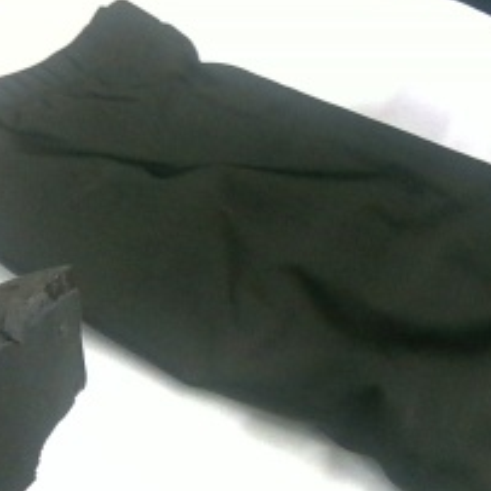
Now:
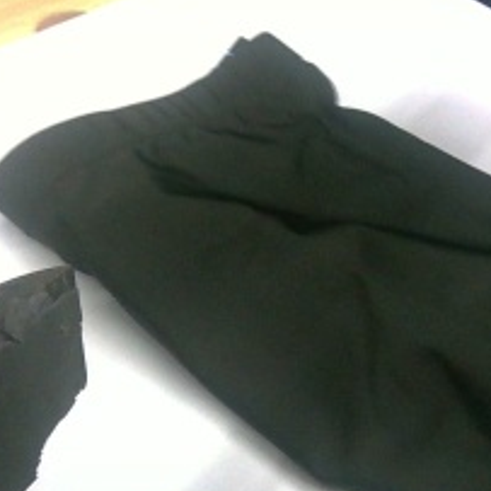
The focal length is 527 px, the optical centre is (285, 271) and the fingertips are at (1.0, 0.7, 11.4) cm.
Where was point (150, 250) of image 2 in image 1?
[18, 208]
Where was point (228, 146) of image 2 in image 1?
[90, 107]
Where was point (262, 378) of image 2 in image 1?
[132, 307]
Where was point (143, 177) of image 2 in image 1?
[5, 143]
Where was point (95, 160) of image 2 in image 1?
out of view
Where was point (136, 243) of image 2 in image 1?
[4, 202]
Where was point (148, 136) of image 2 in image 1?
[9, 106]
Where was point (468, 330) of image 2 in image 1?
[325, 245]
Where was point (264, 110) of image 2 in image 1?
[126, 72]
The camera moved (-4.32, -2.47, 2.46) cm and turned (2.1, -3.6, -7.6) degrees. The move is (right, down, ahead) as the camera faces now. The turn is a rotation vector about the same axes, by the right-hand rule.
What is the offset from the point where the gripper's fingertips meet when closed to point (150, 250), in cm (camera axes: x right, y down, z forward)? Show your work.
Same point in image 1: (18, 208)
Lens distortion: small
Corrected for the turn = (18, 208) rotated by (-2.1, 3.6, 7.6) degrees = (68, 198)
Parallax in x = 68 - 150 = -82 px
Pixels from centre = 68 - 285 = -217 px
Depth = (focal length * move right - pixels from centre * move ahead) / parallax = (527 * (-4.32) - (-217) * 2.46) / (-82) = (-2276.64 - (-533.82)) / (-82) = -1742.82 / (-82) = 21.3 cm
Right of the camera = (x - centre x) * depth / focal length = (150 - 285) * 21.3 / 527 = -5.5 cm
Down from the camera = (y - centre y) * depth / focal length = (250 - 271) * 21.3 / 527 = -0.8 cm
From the fingertips = (right, down, depth) - fingertips = (-5.5, -0.8, 21.3) - (1.0, 0.7, 11.4) = (-6.5, -1.5, 9.9) cm
If I closed now, would that point be between the fingertips? no
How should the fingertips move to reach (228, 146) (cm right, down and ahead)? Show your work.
Same point in image 1: (90, 107)
Lens distortion: small
Corrected for the turn = (90, 107) rotated by (-2.1, 3.6, 7.6) degrees = (150, 110)
Parallax in x = 150 - 228 = -78 px
Pixels from centre = 150 - 285 = -135 px
Depth = (focal length * move right - pixels from centre * move ahead) / parallax = (527 * (-4.32) - (-135) * 2.46) / (-78) = (-2276.64 - (-332.1)) / (-78) = -1944.54 / (-78) = 24.9 cm
Right of the camera = (x - centre x) * depth / focal length = (228 - 285) * 24.9 / 527 = -2.7 cm
Down from the camera = (y - centre y) * depth / focal length = (146 - 271) * 24.9 / 527 = -5.9 cm
From the fingertips = (right, down, depth) - fingertips = (-2.7, -5.9, 24.9) - (1.0, 0.7, 11.4) = (-3.7, -6.6, 13.5) cm
If I closed now, would that point be between the fingertips? no
